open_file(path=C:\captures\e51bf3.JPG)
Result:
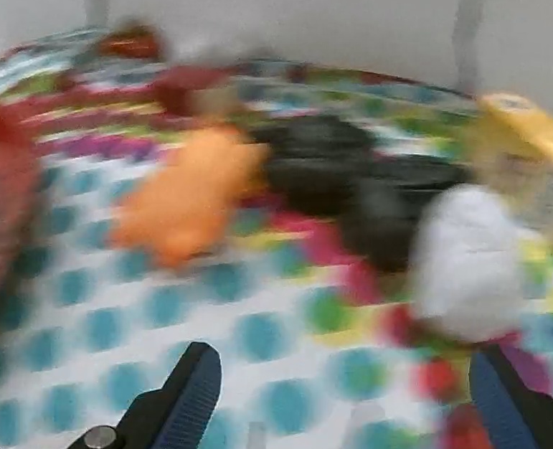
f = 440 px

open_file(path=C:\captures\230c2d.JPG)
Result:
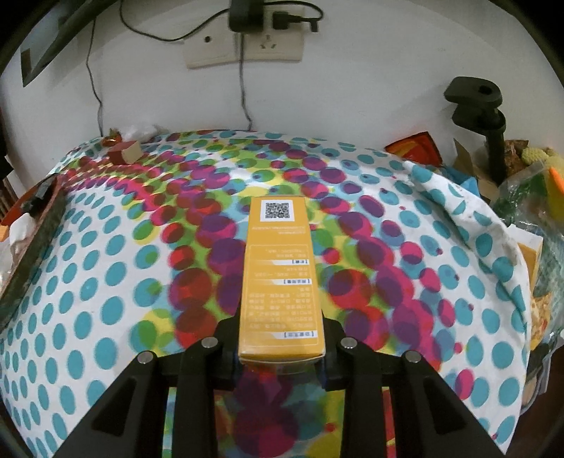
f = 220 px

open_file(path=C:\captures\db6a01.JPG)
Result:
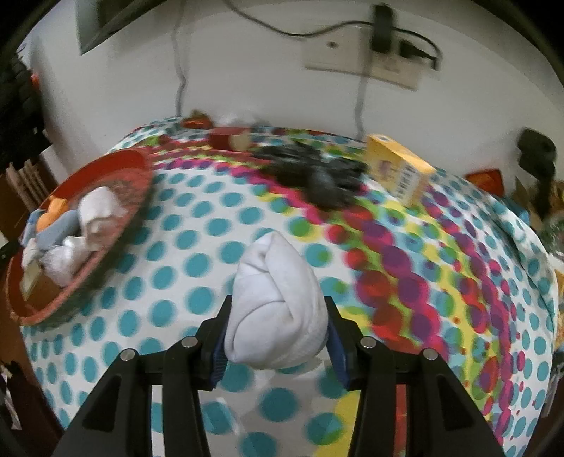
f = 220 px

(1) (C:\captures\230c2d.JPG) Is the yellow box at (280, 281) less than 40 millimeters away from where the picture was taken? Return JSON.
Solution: {"estimate": false}
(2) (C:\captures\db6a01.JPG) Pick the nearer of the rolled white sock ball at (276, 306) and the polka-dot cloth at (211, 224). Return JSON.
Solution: {"estimate": "rolled white sock ball"}
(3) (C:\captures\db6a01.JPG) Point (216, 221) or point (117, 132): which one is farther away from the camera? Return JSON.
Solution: {"estimate": "point (117, 132)"}
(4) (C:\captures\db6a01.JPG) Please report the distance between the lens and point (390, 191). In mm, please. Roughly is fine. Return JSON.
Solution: {"estimate_mm": 225}
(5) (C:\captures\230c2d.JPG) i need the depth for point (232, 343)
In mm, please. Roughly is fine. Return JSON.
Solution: {"estimate_mm": 78}
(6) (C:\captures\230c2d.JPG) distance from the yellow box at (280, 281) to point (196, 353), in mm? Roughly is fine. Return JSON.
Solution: {"estimate_mm": 43}
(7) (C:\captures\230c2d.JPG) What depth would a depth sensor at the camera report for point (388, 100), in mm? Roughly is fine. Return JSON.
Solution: {"estimate_mm": 215}
